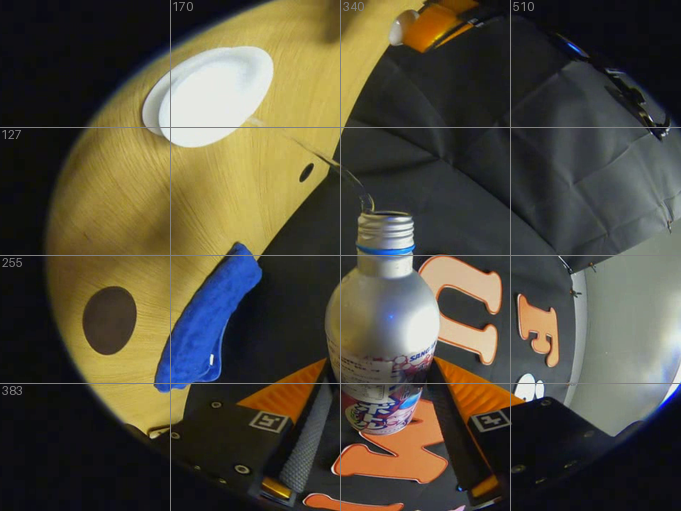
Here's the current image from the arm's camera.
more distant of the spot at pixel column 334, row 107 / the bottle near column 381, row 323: the spot at pixel column 334, row 107
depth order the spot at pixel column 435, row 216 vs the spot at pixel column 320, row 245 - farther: the spot at pixel column 435, row 216
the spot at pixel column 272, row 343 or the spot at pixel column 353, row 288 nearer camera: the spot at pixel column 353, row 288
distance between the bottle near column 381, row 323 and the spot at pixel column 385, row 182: 0.622 metres
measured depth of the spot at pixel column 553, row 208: 0.608 metres
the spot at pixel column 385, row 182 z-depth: 0.631 metres
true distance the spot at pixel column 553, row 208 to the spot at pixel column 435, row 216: 0.594 metres
